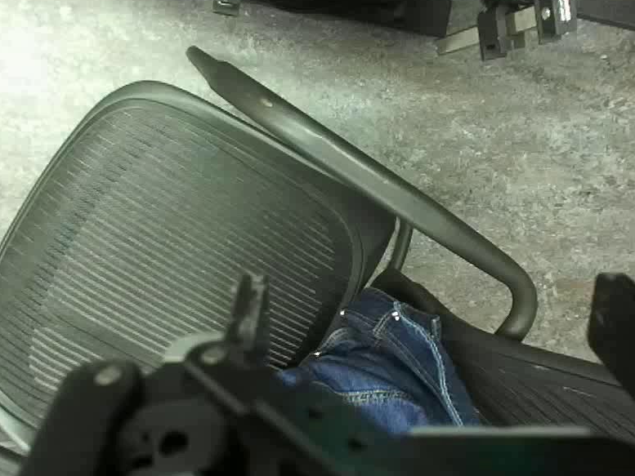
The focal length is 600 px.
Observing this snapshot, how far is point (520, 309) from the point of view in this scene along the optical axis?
588 millimetres

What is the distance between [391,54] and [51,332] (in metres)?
0.779

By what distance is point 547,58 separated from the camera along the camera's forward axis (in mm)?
1188

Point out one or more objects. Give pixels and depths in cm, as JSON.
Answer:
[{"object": "jacket", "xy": [391, 356], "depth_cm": 62.5}, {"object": "chair armrest", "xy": [374, 175], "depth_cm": 54.2}]

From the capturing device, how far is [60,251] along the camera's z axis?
0.754m

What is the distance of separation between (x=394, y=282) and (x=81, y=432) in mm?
704

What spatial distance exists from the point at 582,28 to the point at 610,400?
0.934m

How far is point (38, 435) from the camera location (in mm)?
94

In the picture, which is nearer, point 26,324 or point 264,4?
point 26,324

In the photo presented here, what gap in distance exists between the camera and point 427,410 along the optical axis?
54.1cm

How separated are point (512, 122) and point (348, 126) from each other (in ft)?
1.098

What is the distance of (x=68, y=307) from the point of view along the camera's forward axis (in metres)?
0.767

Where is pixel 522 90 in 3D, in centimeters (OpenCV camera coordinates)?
(41.0, -29.7, 119.7)

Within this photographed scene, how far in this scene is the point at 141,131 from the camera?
731mm

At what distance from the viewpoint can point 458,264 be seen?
4.152 feet

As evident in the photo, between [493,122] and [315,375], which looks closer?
[315,375]

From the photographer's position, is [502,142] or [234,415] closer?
[234,415]

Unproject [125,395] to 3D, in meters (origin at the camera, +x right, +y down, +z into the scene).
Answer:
(-0.033, 0.027, 0.103)
